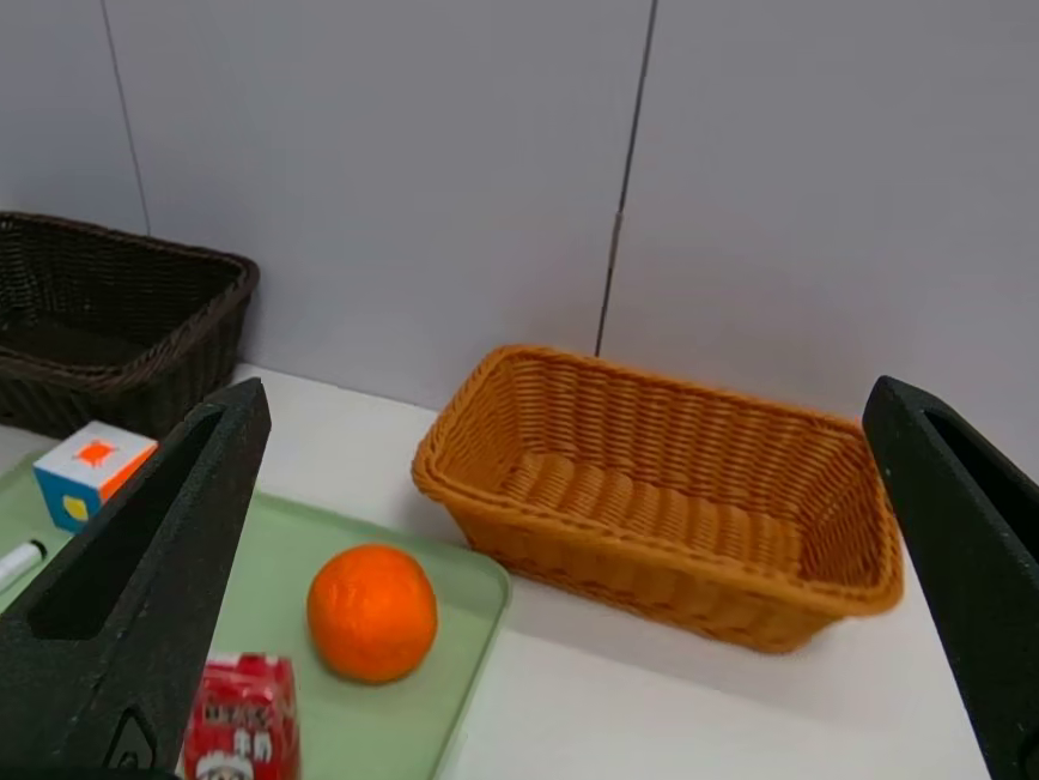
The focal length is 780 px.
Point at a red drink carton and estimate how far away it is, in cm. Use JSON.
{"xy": [243, 723], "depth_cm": 33.7}
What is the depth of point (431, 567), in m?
0.52
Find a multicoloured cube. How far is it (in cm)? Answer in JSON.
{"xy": [84, 469], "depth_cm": 49.2}
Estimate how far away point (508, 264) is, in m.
0.57
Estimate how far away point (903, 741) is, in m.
0.44
